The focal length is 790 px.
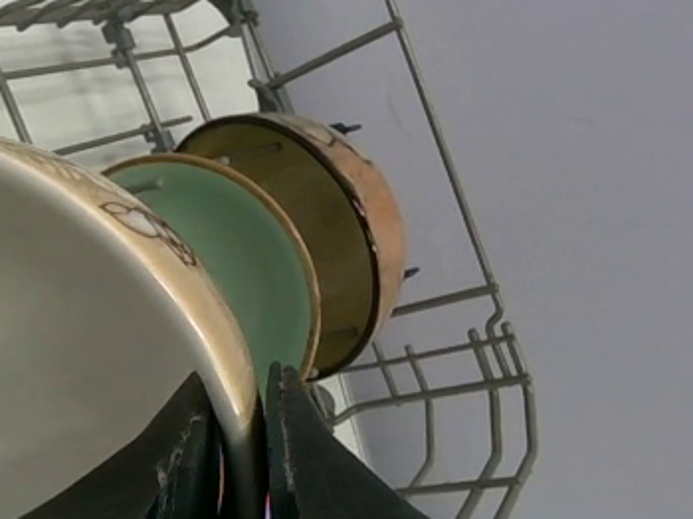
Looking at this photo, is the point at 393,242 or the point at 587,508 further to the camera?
the point at 587,508

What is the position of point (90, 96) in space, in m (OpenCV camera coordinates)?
(-0.136, -0.086, 0.405)

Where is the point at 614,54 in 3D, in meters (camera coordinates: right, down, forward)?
(0.171, -0.132, 0.524)

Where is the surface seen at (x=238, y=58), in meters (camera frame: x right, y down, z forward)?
(-0.074, -0.136, 0.529)

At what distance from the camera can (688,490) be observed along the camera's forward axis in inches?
20.55

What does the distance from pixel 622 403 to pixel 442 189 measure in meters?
0.193

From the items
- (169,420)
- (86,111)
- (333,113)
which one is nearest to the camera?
(169,420)

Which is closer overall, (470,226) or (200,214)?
(200,214)

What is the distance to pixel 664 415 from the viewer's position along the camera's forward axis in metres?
0.525

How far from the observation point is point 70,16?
0.385 m

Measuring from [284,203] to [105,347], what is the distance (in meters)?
0.178

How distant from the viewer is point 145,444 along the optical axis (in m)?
0.101

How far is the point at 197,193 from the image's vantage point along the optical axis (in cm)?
31.1

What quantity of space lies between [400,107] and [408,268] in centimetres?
12.1

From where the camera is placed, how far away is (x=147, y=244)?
0.399ft

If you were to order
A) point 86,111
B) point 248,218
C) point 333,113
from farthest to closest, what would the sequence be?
point 333,113 > point 86,111 > point 248,218

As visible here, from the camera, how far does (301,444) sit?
0.101 metres

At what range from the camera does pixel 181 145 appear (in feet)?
1.238

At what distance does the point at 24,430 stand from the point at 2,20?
0.248 m

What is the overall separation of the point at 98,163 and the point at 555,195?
311 mm

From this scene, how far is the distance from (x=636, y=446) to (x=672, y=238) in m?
0.140

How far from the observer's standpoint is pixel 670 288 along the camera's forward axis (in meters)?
0.519

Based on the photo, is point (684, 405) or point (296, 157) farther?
point (684, 405)
